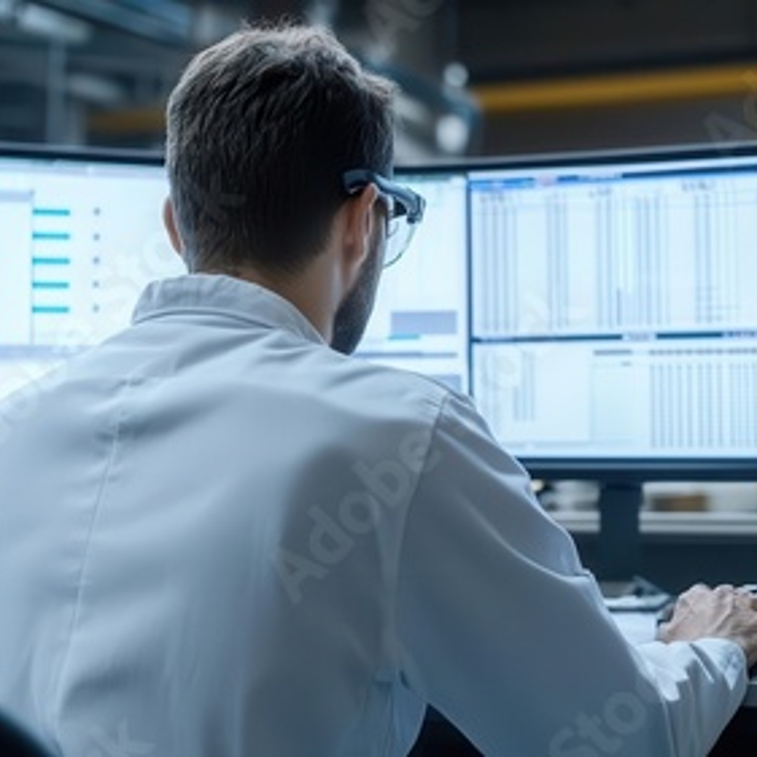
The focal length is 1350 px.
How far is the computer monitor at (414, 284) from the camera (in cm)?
157.1
